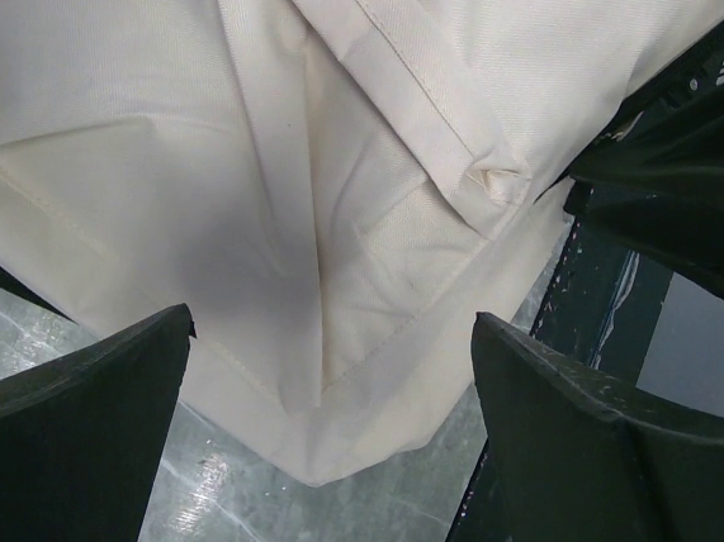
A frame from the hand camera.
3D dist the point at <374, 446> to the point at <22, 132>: 23.3cm
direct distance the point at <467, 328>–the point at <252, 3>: 19.7cm
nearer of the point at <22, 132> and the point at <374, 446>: the point at <22, 132>
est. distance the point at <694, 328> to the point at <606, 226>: 27.2cm
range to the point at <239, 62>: 19.2cm
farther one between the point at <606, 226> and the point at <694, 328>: the point at <694, 328>
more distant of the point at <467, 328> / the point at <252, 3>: the point at <467, 328>
